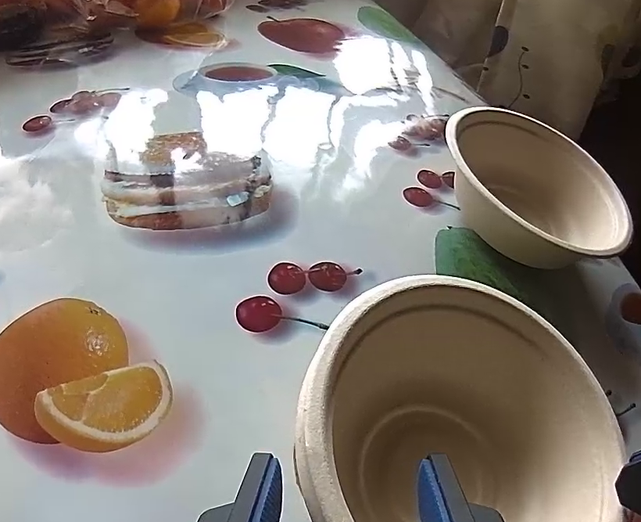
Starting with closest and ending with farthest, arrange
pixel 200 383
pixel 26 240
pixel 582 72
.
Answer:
pixel 200 383 < pixel 26 240 < pixel 582 72

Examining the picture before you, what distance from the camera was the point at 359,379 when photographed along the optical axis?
16.1cm

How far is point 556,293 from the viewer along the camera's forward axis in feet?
0.902

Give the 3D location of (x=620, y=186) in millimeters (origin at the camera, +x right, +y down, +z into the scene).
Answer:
(621, -182, 867)

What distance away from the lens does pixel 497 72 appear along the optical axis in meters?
0.535

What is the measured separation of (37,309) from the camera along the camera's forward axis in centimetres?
18.3

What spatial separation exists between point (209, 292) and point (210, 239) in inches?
1.27

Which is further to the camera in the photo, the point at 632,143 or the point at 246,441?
the point at 632,143

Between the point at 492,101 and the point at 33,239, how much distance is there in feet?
1.724

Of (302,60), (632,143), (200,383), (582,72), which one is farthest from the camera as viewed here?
(632,143)

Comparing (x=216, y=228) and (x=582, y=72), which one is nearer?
(x=216, y=228)

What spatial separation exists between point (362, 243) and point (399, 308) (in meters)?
0.096

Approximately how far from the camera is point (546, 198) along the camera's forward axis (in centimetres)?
31.3

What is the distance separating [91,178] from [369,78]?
247 millimetres

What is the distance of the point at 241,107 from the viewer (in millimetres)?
318

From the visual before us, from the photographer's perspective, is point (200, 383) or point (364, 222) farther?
point (364, 222)

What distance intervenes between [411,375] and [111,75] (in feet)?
0.970

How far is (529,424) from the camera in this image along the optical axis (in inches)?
6.97

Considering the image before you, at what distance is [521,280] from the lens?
0.899 feet

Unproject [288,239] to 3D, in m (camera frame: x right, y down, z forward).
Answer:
(-0.016, -0.011, 0.246)

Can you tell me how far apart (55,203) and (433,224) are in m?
0.214

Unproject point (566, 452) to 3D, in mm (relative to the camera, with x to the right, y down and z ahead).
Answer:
(99, 74, 163)

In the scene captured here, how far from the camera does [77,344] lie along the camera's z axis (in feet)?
0.584
